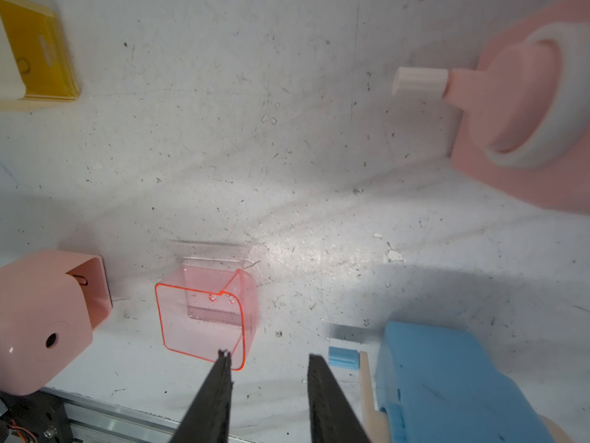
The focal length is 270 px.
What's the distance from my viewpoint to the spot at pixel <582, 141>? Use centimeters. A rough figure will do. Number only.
7

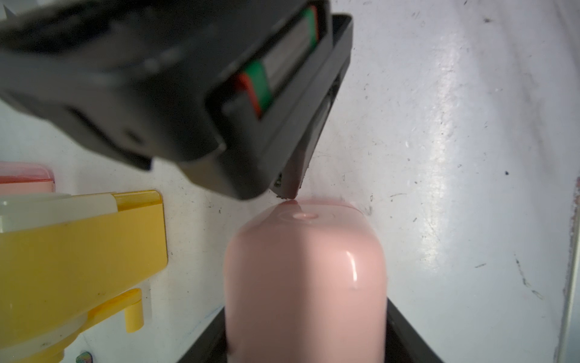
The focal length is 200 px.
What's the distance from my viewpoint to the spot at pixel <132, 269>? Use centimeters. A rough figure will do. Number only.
14

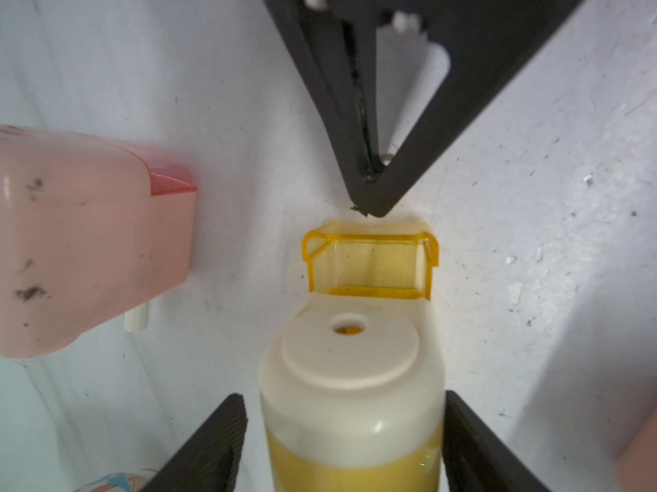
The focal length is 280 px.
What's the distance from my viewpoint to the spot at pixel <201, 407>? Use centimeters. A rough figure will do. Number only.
18

